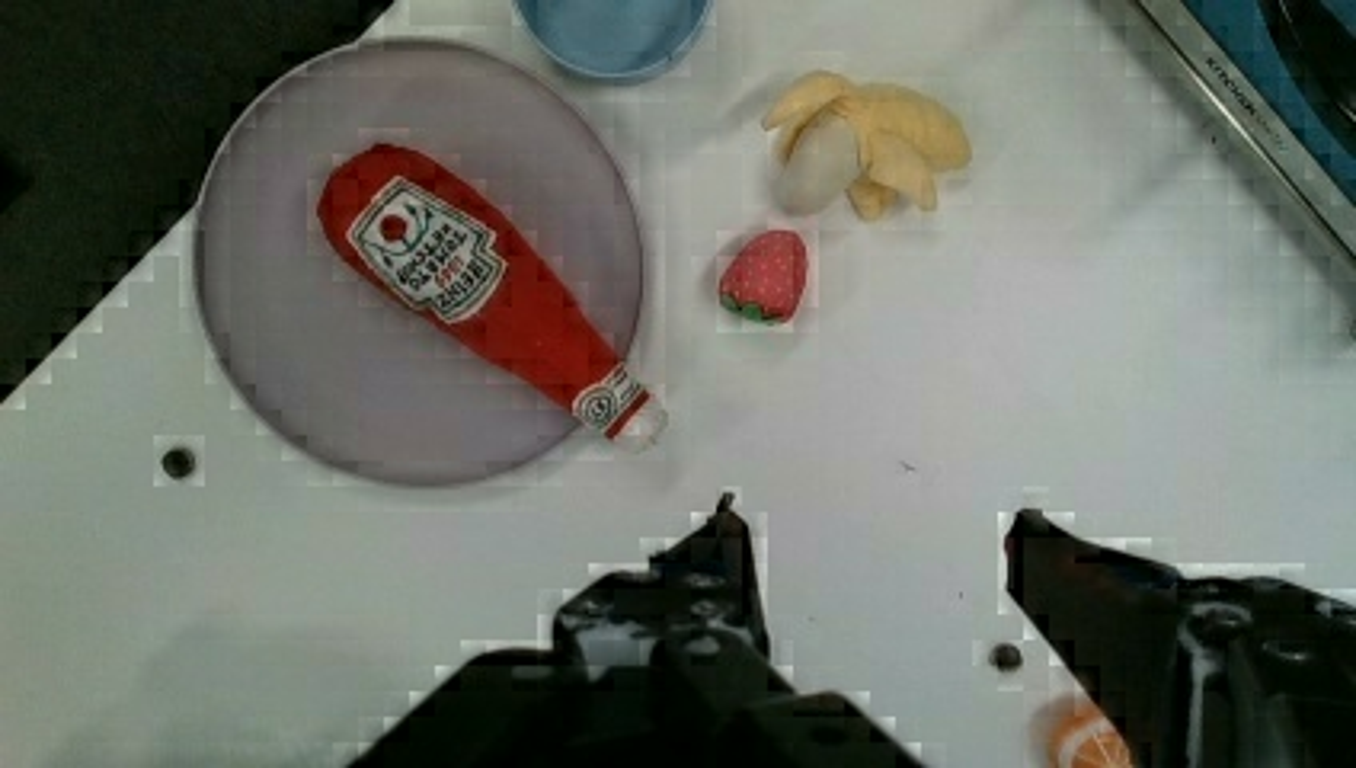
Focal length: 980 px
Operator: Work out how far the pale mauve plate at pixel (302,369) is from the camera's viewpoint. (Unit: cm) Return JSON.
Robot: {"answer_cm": 54.9}
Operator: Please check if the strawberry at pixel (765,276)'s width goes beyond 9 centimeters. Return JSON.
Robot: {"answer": false}
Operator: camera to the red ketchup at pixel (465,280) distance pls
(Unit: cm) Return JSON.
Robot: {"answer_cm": 52.1}
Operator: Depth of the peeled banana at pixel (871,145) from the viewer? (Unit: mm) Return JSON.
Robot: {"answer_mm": 548}
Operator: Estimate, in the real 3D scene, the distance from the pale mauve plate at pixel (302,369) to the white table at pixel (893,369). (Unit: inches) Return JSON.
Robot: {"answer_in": 13.2}
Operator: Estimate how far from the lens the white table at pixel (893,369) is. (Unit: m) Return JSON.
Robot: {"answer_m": 0.571}
